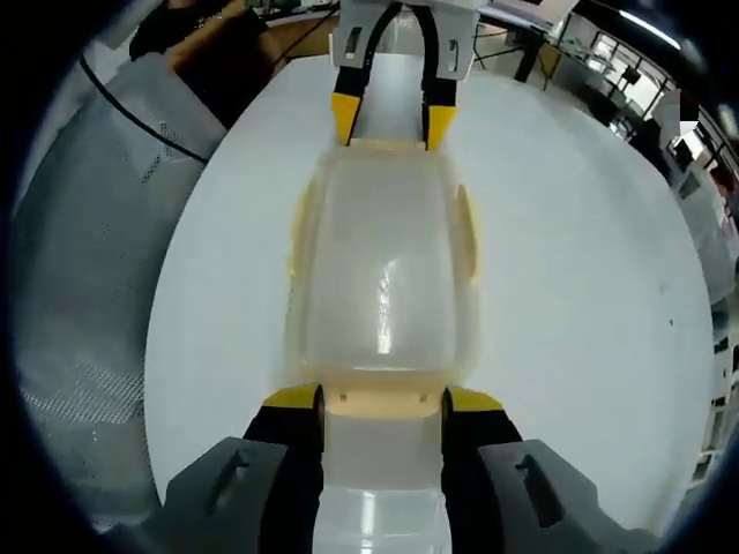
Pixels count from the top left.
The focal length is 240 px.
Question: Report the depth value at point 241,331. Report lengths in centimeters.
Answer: Close to 13.2 cm.

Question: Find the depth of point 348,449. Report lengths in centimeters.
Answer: Maybe 11.1 cm.

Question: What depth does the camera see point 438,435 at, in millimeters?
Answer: About 115 mm.

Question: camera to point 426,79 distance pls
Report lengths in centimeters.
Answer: I'd estimate 13.2 cm.

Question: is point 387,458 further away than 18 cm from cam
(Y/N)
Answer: N.

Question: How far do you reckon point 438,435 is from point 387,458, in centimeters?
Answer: Straight line: 3.1 cm.

